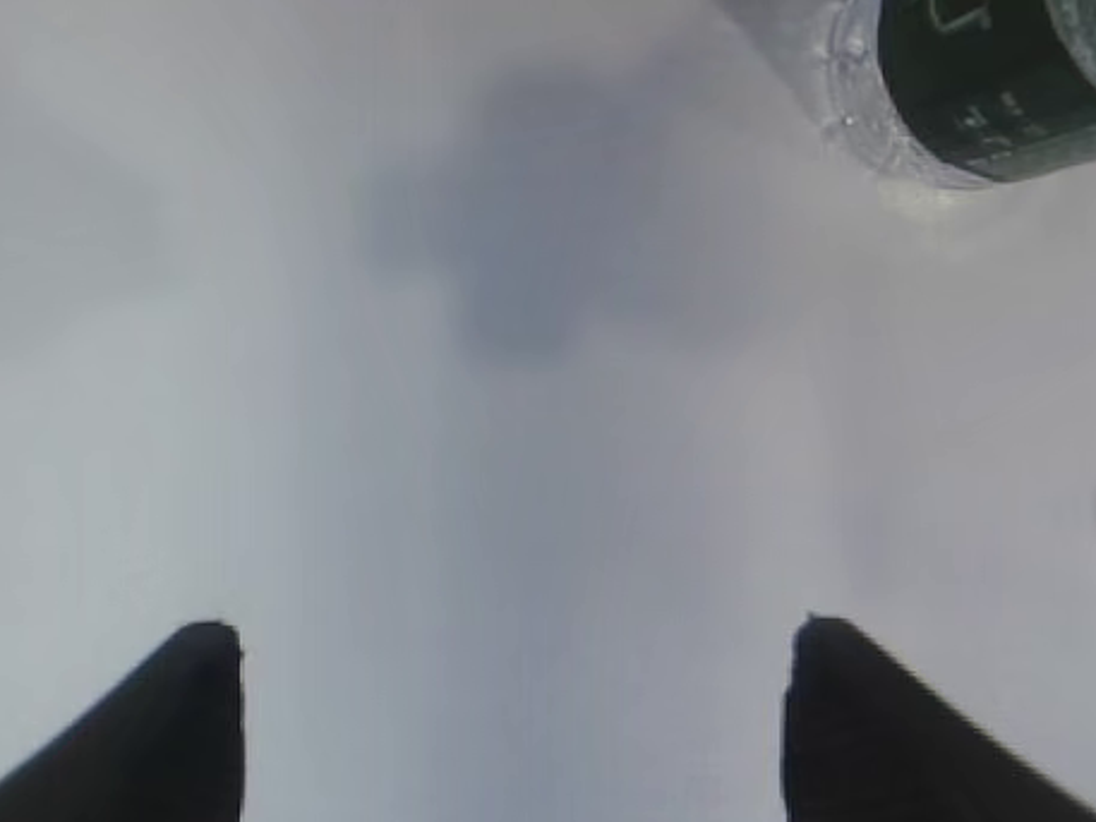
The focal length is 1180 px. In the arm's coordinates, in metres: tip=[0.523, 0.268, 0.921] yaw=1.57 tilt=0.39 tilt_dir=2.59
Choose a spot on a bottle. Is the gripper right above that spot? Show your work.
Bottle: pixel (1073, 25)
Where the gripper would land: (368, 506)
Error right in the image ≈ 0.109 m
Error up in the image ≈ 0.091 m
Image right, in the arm's axes = (cos(yaw), sin(yaw)) = (cos(1.57), sin(1.57)) = (0.001, 1.000)
Image up, in the arm's axes = (-sin(yaw), cos(yaw)) = (-1.000, 0.001)
Move = error right · image right + error up · image up = 0.109 · (0.001, 1.000) + 0.091 · (-1.000, 0.001) = (-0.091, 0.109) m
Target = tip + move = (0.523, 0.268) + (-0.091, 0.109) = (0.432, 0.377) m
Distance to move = √((-0.091)² + 0.109²) = 0.142 m
Lined up (within 0.02 m)? 0.142 ≥ 0.02, so no
